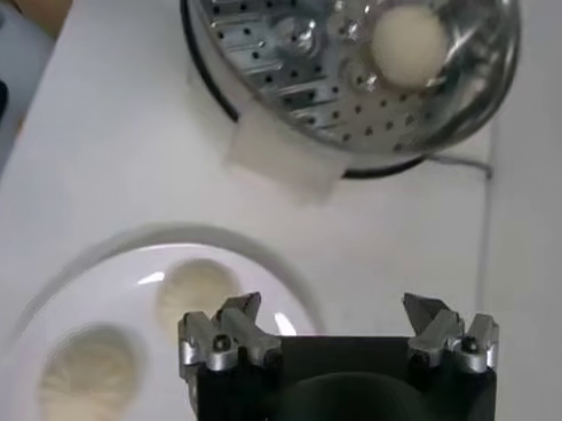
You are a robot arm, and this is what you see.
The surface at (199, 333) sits 160 millimeters from the camera.
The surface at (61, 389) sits 370 millimeters from the camera.
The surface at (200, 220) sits 428 millimeters from the camera.
